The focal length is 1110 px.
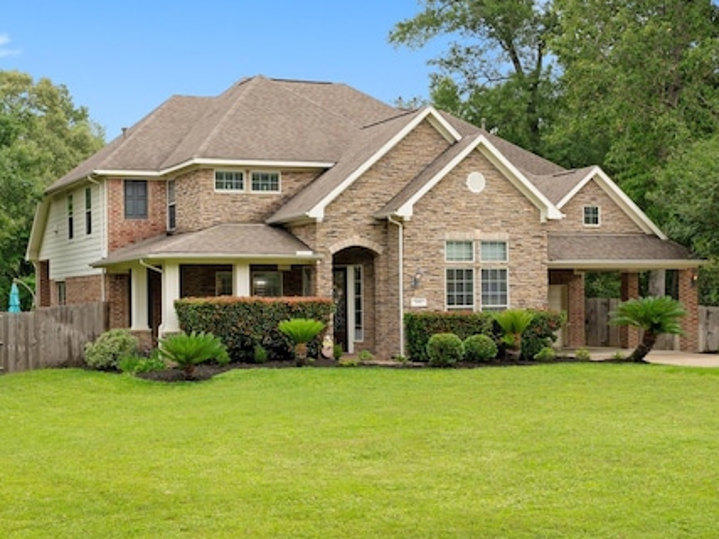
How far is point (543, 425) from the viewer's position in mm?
15042

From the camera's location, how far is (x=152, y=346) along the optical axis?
29113 millimetres

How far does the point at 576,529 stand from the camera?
28.9 feet

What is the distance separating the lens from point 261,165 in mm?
29290

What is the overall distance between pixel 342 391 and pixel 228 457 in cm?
711

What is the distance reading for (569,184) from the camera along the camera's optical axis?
107ft

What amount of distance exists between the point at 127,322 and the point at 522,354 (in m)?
11.4

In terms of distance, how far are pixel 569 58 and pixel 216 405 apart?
2537 cm

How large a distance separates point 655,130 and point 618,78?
209cm

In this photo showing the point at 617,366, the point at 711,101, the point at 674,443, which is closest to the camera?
the point at 674,443

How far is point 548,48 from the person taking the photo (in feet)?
139

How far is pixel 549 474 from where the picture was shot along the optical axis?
37.1ft

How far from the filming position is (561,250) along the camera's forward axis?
101 feet

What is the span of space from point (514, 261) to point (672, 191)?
383 inches

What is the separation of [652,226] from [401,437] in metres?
20.6

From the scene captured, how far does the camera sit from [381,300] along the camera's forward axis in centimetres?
2772

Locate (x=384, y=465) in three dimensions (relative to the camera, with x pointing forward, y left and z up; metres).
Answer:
(12.08, -0.27, -2.13)

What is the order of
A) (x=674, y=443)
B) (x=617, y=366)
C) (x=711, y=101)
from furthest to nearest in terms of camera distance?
(x=711, y=101)
(x=617, y=366)
(x=674, y=443)

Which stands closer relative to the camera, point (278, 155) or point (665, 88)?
point (278, 155)

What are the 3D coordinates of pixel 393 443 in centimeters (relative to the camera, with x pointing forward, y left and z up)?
(1362, -41, -214)

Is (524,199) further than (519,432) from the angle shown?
Yes

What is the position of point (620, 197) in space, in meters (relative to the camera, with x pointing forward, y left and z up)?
(32.74, -7.69, 2.11)

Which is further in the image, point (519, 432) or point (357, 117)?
point (357, 117)
